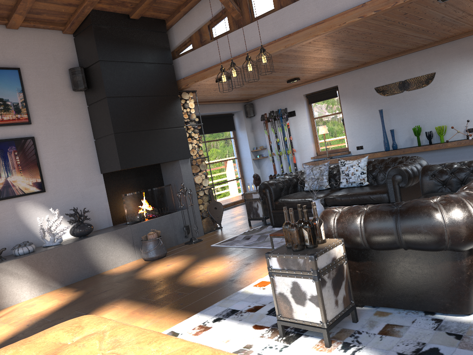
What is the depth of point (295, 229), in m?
2.707
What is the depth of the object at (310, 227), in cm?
275.3
